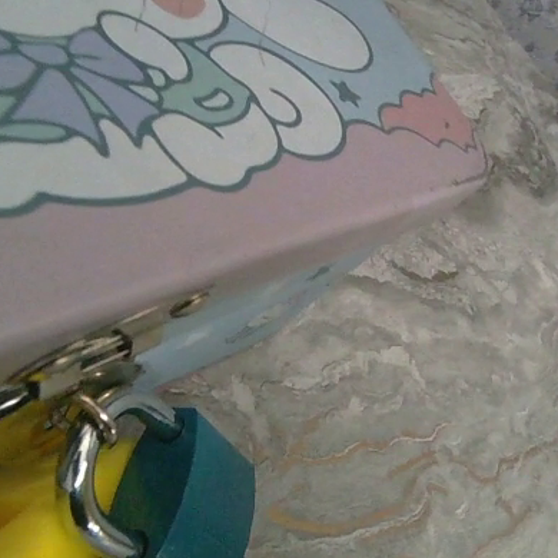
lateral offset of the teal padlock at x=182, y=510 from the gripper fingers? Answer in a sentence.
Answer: Relative to the jaws, the side-to-side position of the teal padlock at x=182, y=510 is 0.9 inches left.
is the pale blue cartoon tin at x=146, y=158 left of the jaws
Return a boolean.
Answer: True
